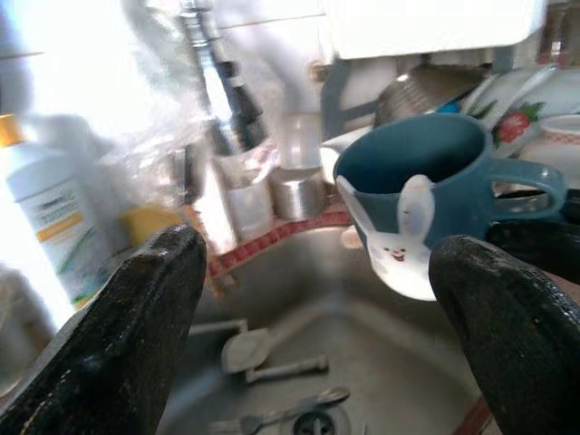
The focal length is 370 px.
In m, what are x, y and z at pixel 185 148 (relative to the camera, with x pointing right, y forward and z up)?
(-0.120, 0.406, 0.077)

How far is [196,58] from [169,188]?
173 mm

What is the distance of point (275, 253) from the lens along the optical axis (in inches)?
21.25

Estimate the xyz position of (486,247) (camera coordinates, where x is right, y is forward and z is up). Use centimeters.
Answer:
(4.5, 8.5, -0.7)

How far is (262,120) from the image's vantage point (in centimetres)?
33.1

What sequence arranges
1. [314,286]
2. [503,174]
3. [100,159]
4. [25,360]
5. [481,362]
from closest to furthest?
[481,362]
[503,174]
[25,360]
[100,159]
[314,286]

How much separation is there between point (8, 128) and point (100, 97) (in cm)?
11.8

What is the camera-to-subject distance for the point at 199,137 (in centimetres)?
41.6

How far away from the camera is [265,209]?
542 millimetres

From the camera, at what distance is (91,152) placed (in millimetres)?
430

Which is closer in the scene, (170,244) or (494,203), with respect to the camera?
(170,244)

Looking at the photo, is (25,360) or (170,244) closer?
(170,244)

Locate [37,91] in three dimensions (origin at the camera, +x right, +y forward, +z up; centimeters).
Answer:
(-27.5, 38.8, 13.4)

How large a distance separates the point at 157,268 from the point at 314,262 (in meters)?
0.509

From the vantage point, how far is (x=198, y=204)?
1.543ft

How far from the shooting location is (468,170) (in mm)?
163

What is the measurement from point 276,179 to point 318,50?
236 millimetres

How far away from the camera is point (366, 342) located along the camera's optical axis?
534 millimetres

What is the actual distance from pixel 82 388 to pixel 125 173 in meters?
0.381

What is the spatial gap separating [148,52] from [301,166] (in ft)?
0.922

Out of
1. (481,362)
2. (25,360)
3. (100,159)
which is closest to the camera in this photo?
(481,362)

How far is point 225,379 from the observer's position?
0.495 m
